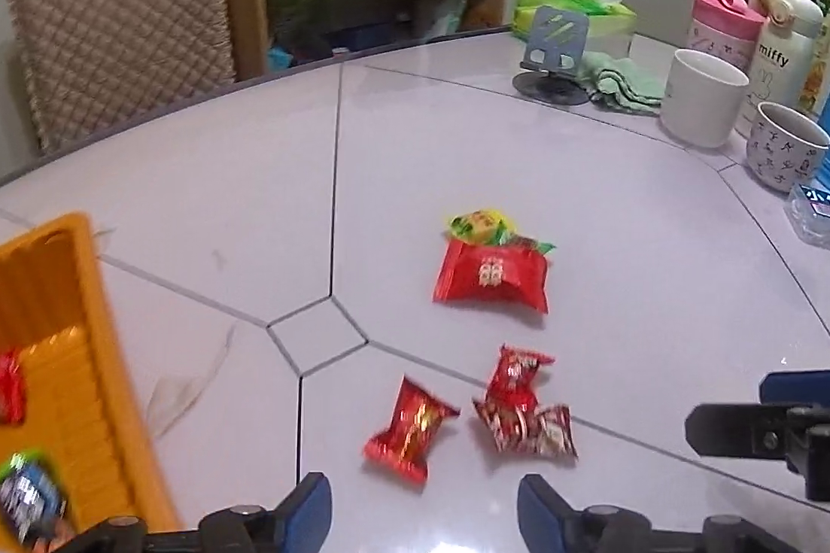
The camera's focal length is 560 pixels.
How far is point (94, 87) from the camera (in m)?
0.880
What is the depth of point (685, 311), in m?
0.358
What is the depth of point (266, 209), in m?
0.404
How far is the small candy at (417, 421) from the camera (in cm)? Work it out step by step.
Physical span ≈ 4.2 cm
Edge pixels: (392, 469), (431, 395)
Span in the image = √((431 − 392)² + (469 − 395)²) = 84 px
Distance from the camera = focal length × physical span ÷ span in the image = 560 × 4.2 ÷ 84 = 28.0 cm
